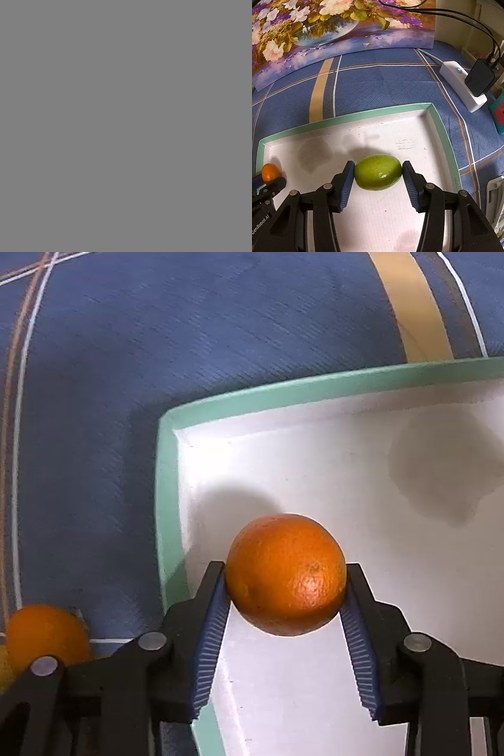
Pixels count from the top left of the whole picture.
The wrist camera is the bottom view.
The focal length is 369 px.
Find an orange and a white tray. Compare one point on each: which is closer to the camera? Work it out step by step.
Orange: at (285, 575), depth ≈ 9.2 cm
White tray: at (168, 483), depth ≈ 11.8 cm
Compare the depths: 9.2 < 11.8
Closer: orange
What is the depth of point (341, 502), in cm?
14.0
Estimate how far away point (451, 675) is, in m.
0.060
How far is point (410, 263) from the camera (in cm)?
16.9
